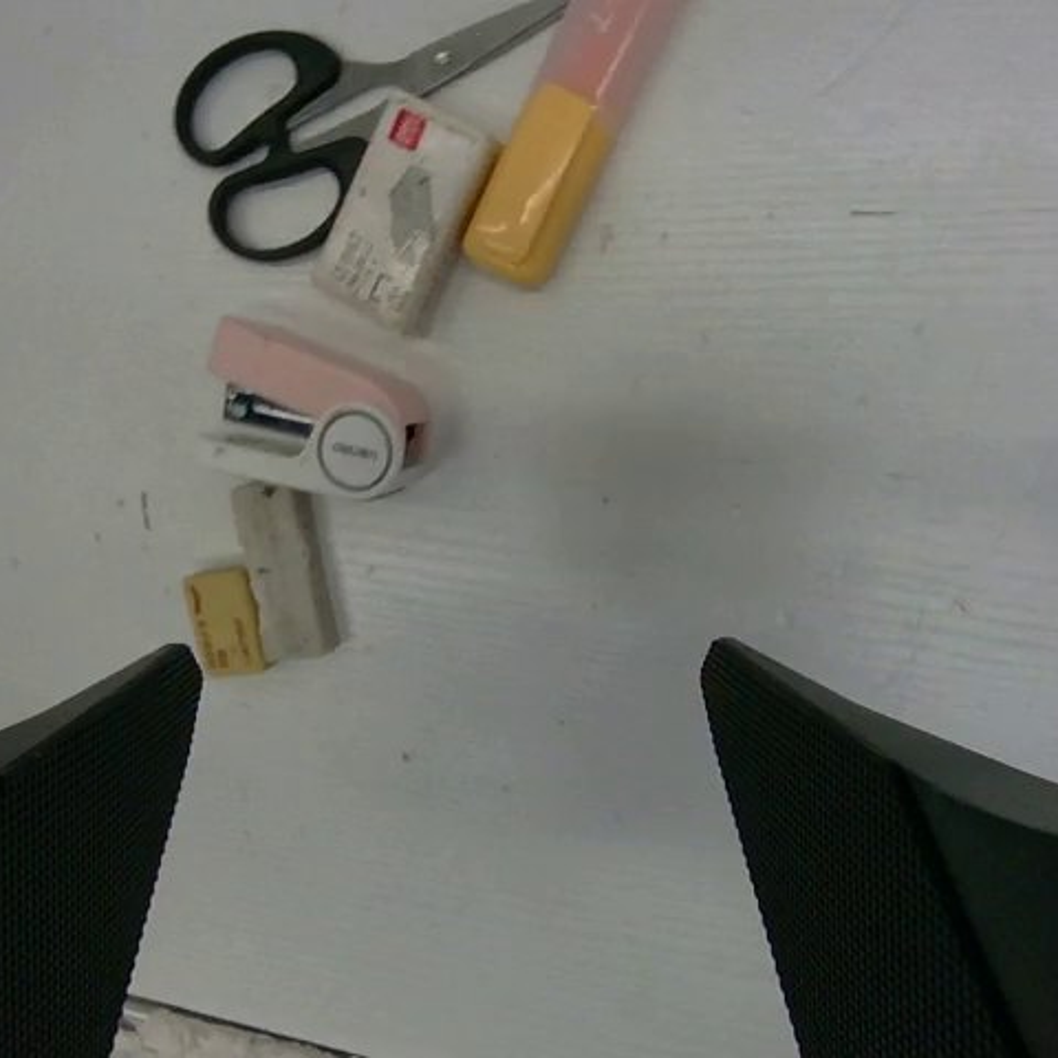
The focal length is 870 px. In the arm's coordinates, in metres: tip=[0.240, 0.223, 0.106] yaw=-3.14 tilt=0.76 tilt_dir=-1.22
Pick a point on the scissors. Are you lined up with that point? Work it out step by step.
Scissors: pixel (325, 78)
Spot straight below the gripper: (563, 548)
Gap right in the image ≈ -0.065 m
Gap up in the image ≈ 0.125 m
Image right, in the arm's axes = (cos(yaw), sin(yaw)) = (cos(-3.14), sin(-3.14)) = (-1.000, -0.002)
Image up, in the arm's axes = (-sin(yaw), cos(yaw)) = (0.002, -1.000)
Move = gap right * image right + gap up * image up = -0.065 * (-1.000, -0.002) + 0.125 * (0.002, -1.000) = (0.065, -0.125) m
Goal = tip + move = (0.240, 0.223) + (0.065, -0.125) = (0.305, 0.098) m
Distance to move = sqrt(0.065^2 + (-0.125)^2) = 0.141 m
Lined up (within 0.02 m)? 0.141 >= 0.02, so no
